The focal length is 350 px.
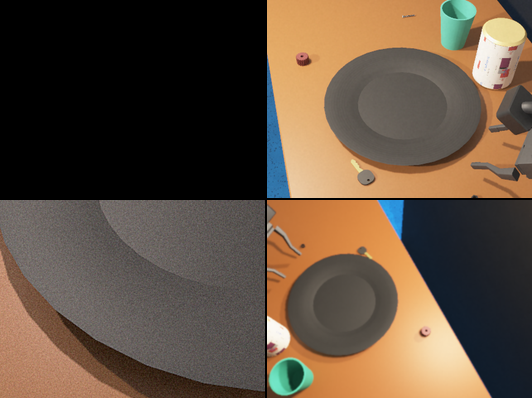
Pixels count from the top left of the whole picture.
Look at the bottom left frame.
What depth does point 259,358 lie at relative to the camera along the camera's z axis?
148 mm

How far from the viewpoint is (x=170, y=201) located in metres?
0.210

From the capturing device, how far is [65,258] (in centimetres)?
17.1

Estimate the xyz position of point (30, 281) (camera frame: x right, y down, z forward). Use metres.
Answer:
(-0.046, -0.008, 0.159)

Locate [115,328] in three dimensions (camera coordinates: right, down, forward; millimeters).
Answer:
(-7, 13, 150)

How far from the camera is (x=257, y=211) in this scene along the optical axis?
210 millimetres

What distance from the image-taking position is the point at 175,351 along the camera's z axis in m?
0.146

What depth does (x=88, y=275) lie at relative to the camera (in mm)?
167

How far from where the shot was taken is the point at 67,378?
0.499ft

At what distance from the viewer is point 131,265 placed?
178mm

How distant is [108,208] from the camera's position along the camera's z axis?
0.204 metres
